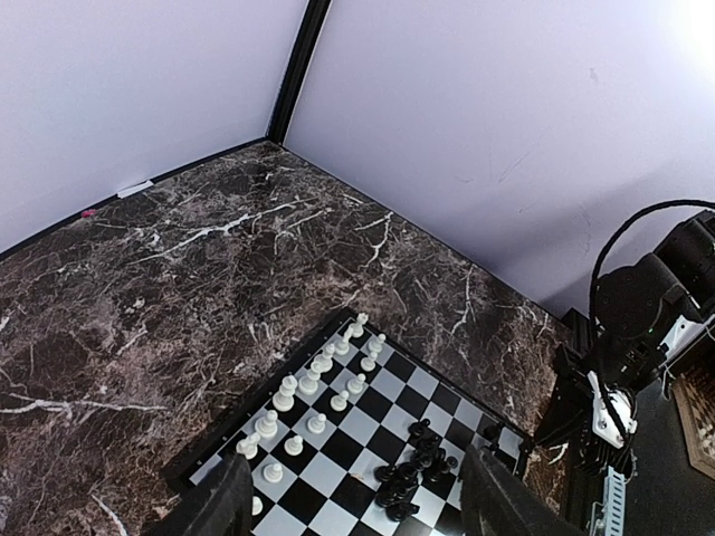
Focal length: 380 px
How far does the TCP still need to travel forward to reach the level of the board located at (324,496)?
About 118mm along the axis.
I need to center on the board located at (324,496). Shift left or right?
Pretty sure it's left.
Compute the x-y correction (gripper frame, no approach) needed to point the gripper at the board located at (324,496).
Move 23mm left and 199mm down.
